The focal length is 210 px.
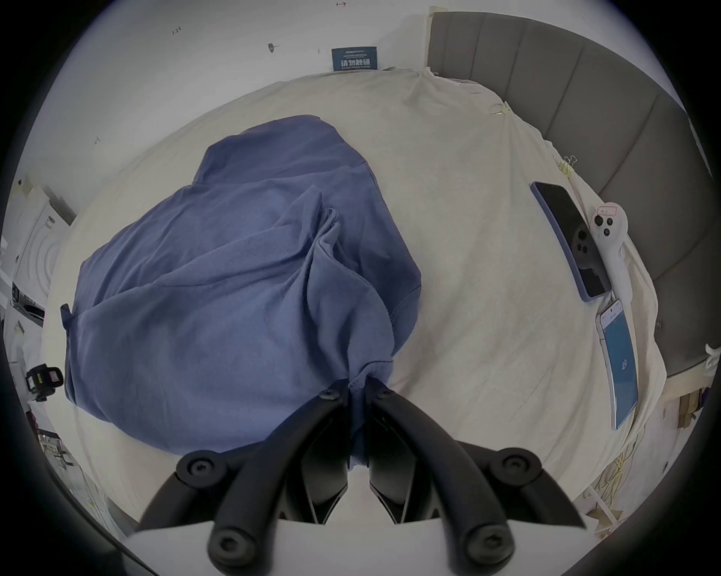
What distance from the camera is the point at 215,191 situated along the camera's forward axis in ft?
0.678

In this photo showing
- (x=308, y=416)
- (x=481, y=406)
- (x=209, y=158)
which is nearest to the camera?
(x=308, y=416)

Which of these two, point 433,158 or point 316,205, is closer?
point 316,205

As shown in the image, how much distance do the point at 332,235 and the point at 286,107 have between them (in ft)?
1.321

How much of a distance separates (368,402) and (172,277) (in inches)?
8.49

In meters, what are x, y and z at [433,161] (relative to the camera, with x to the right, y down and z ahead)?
(0.085, -0.149, 0.211)

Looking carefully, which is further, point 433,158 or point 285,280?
point 433,158

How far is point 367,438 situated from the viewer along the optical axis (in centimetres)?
8.3

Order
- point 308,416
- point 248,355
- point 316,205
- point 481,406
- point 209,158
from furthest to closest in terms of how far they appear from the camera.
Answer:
point 209,158 > point 316,205 > point 248,355 > point 481,406 > point 308,416

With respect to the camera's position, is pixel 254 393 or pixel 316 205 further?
pixel 316 205

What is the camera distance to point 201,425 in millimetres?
126

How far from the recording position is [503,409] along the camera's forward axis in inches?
4.70

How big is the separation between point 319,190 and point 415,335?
150mm

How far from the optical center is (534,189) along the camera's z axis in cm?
19.4

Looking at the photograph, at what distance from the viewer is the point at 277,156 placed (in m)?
0.218

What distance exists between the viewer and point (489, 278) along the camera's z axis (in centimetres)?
15.8

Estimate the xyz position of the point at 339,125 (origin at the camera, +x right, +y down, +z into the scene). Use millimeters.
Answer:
(-33, -247, 259)

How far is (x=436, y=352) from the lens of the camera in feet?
0.458

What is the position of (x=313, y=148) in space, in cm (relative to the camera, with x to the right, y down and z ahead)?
(-5.7, -17.1, 21.9)

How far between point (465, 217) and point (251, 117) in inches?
18.96

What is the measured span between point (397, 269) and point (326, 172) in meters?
0.133

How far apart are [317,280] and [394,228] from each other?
7.8 centimetres

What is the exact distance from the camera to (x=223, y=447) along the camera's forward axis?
12.5 cm
